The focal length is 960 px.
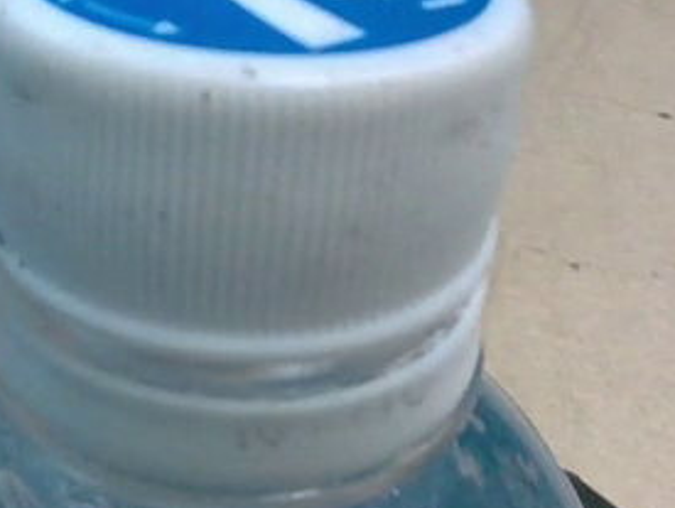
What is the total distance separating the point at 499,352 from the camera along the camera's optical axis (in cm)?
23.9

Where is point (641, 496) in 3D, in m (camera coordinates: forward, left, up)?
(0.212, -0.062, -0.050)

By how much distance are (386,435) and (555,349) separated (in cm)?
17.8

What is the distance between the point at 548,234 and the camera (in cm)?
25.9

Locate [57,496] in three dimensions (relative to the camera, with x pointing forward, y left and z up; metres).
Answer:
(0.066, 0.020, -0.017)

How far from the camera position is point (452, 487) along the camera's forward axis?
7.5 cm

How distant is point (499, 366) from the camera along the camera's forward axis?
23.6 centimetres

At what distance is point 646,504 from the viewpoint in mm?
210

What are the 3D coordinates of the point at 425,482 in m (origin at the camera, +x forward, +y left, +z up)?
(0.074, -0.006, -0.017)

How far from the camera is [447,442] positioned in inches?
2.97

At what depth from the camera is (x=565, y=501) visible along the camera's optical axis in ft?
0.269

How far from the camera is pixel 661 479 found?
214 millimetres

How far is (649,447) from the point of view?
0.219 metres
